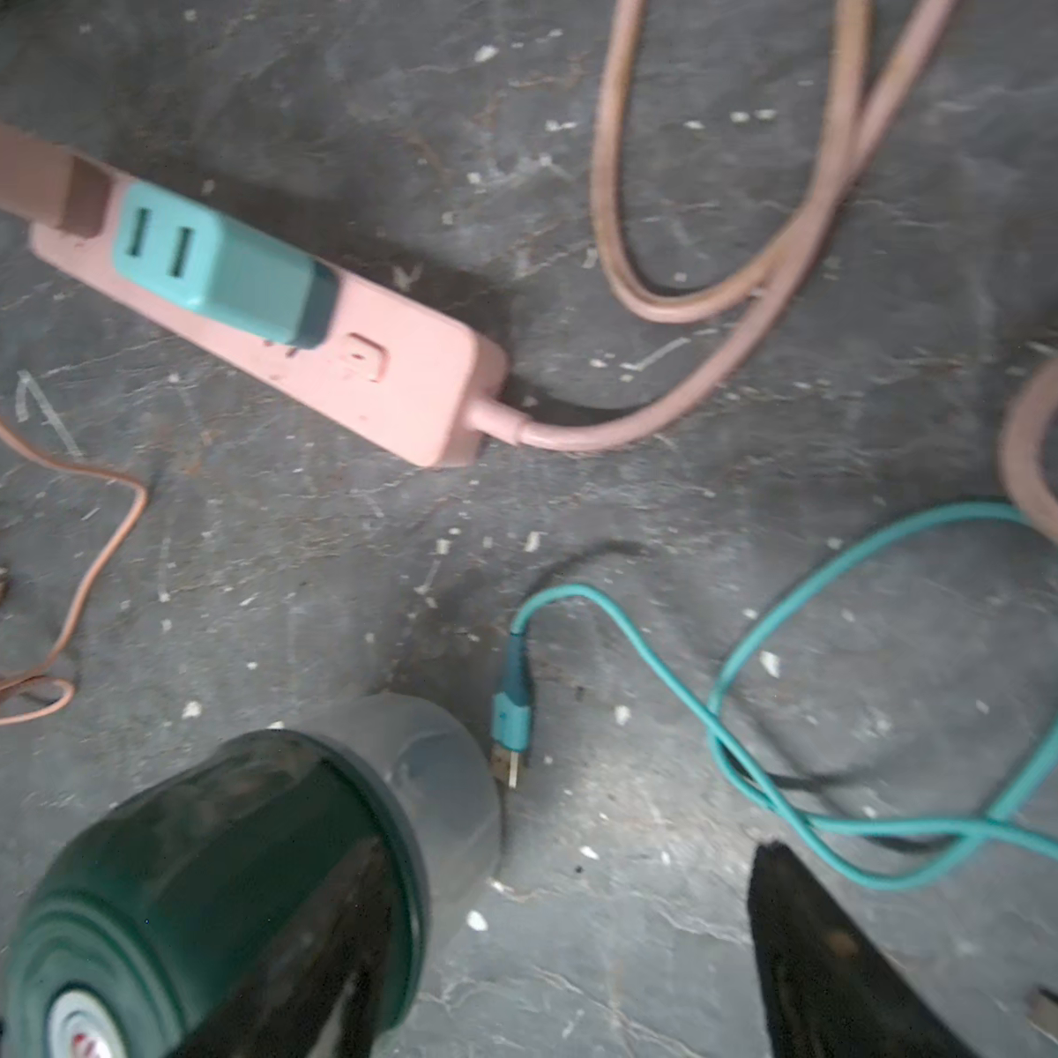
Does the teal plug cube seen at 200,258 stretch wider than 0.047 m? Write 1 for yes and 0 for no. 0
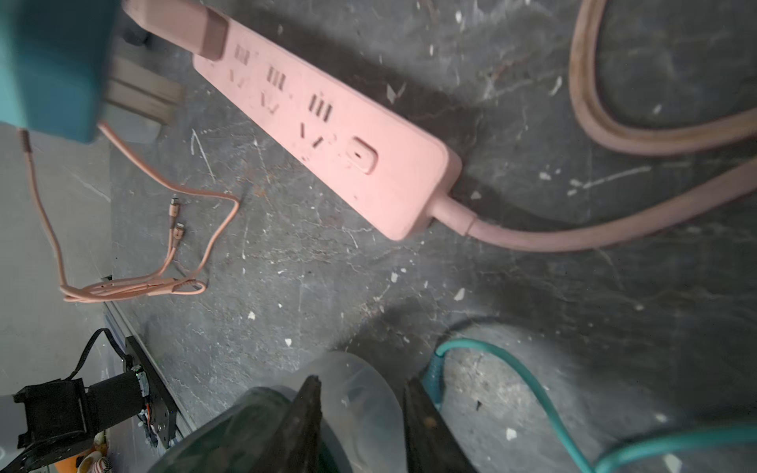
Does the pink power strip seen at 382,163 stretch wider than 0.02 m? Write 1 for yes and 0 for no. 1
